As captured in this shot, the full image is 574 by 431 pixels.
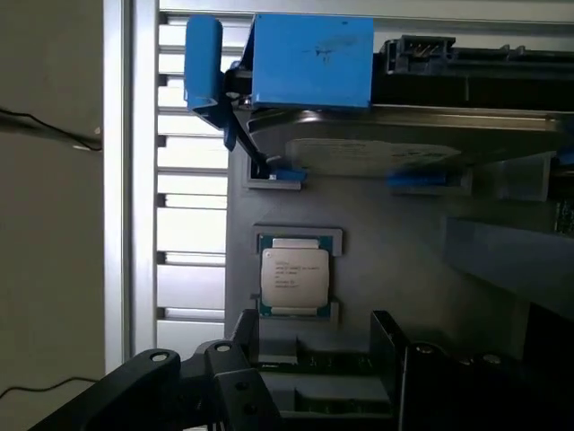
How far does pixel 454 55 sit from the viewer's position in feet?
0.257

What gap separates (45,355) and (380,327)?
1286mm

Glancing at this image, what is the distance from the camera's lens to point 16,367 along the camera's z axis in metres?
1.087

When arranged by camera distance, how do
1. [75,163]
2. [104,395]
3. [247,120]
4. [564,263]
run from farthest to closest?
[75,163] > [564,263] > [247,120] > [104,395]

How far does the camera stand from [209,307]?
0.788 feet

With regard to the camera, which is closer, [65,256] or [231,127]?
[231,127]

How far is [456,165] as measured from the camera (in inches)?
6.13

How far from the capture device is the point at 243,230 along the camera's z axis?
227 mm

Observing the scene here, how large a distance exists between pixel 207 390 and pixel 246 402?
1.03 inches

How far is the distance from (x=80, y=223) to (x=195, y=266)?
3.194 ft

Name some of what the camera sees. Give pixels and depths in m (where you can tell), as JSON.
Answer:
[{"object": "silver hard drive", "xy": [376, 155]}, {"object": "cpu", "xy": [294, 281], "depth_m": 0.215}]

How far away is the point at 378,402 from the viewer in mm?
233

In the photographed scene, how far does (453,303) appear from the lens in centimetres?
22.9

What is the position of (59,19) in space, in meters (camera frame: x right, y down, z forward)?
(-0.654, -0.578, 1.007)

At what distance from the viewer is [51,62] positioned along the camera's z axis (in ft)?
3.334

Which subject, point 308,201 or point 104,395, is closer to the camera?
point 104,395

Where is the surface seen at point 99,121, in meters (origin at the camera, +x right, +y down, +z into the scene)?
(-0.548, -0.286, 1.023)

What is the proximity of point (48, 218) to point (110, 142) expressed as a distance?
101.1 cm
